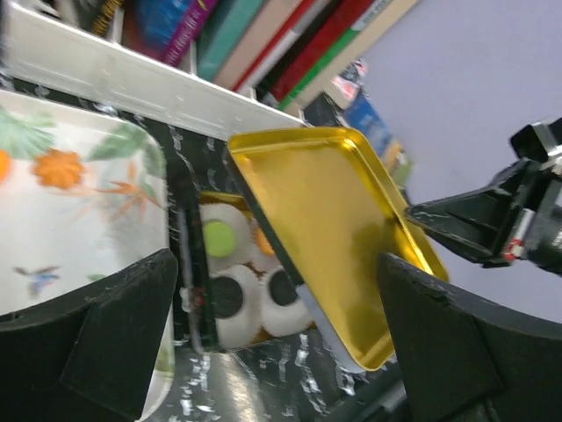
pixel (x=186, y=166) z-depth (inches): 17
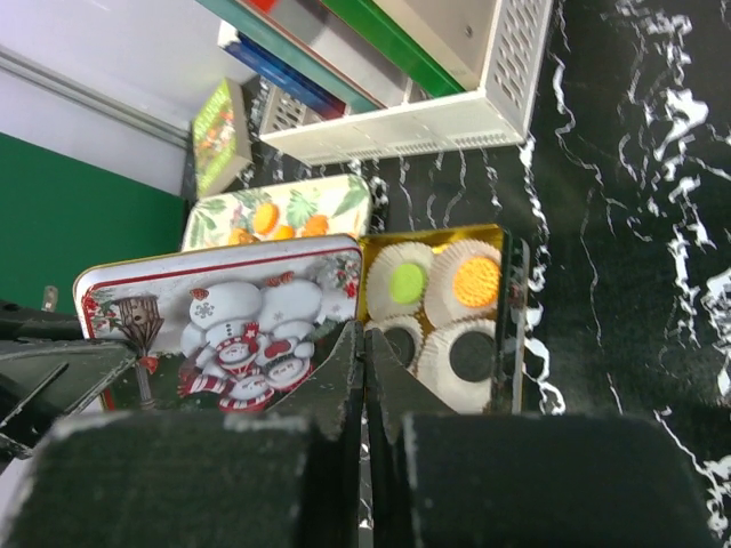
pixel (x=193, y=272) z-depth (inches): 10
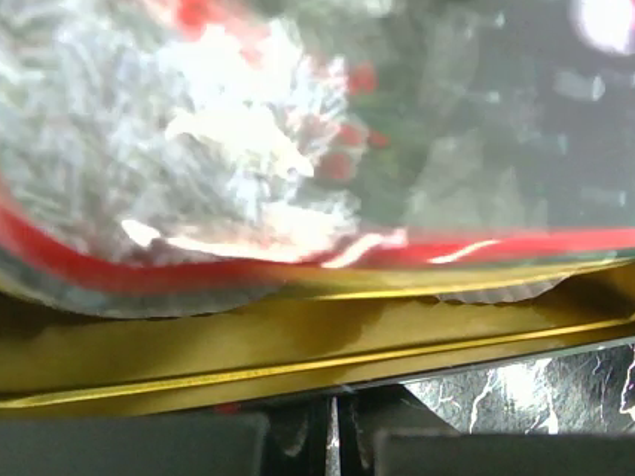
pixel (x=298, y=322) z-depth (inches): 4
